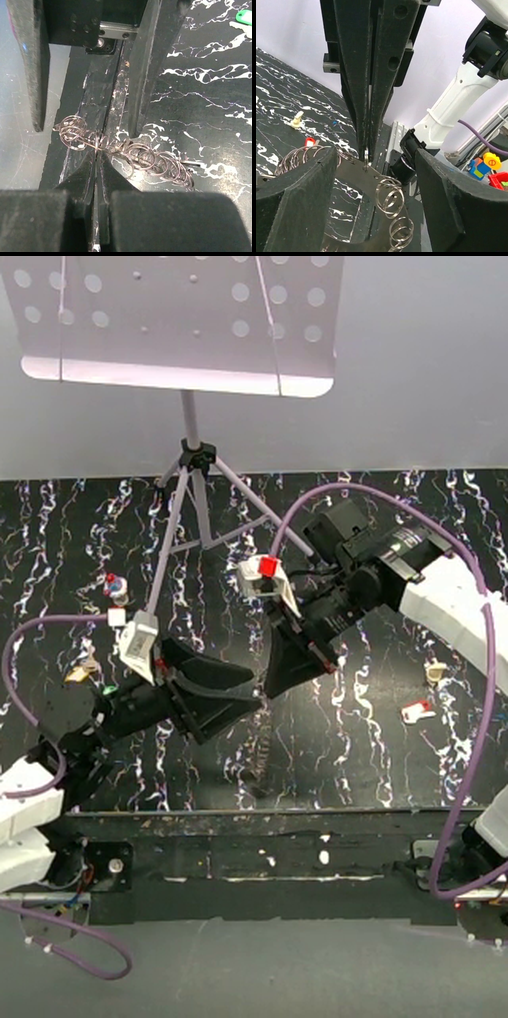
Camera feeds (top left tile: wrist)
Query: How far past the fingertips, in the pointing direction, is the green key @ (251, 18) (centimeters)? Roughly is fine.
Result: Still 27 centimeters.
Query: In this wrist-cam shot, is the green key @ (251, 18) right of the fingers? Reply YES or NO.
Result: YES
